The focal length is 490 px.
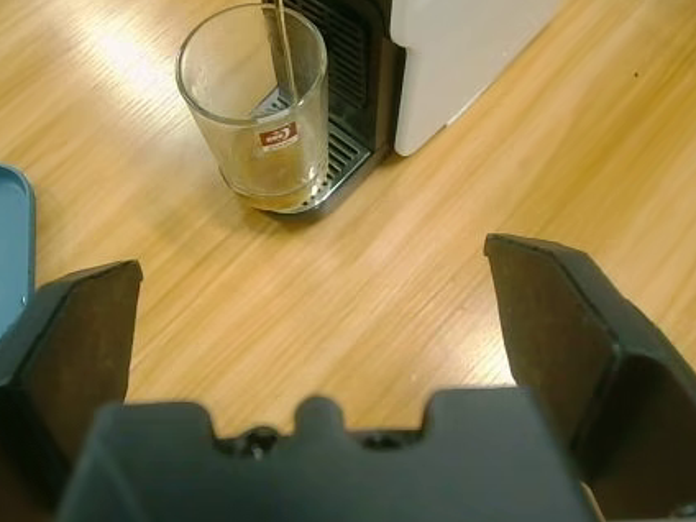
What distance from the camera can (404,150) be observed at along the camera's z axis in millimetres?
324

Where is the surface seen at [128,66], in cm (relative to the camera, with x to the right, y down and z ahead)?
(-17.0, -15.0, 37.9)

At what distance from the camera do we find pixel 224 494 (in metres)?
0.047

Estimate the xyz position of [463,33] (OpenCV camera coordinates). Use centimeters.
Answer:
(6.1, -12.1, 27.6)

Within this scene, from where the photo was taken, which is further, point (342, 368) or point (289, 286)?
point (289, 286)

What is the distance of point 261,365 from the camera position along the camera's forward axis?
11.11 inches

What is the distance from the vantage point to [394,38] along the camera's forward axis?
0.234 m

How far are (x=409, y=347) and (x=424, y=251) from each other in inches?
2.48

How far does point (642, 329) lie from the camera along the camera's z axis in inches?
3.17

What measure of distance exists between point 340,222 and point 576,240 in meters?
0.148

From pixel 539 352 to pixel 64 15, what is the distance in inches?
18.22

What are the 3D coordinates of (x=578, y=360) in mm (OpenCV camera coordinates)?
(40, 17, 87)

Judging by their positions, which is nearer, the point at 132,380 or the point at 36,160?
the point at 132,380

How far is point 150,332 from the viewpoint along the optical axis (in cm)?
29.1

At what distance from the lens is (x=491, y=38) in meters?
0.313

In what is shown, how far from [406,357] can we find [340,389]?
4.3 cm

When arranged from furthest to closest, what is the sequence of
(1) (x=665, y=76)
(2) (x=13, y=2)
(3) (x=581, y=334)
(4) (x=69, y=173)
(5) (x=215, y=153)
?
1. (2) (x=13, y=2)
2. (1) (x=665, y=76)
3. (4) (x=69, y=173)
4. (5) (x=215, y=153)
5. (3) (x=581, y=334)

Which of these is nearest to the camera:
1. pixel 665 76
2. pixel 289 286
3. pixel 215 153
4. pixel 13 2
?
pixel 215 153

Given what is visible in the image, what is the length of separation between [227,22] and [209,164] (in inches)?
4.18

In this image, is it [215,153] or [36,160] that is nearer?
[215,153]

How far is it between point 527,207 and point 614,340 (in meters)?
0.262

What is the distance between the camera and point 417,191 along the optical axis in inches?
13.03

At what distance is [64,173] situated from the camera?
33.9cm
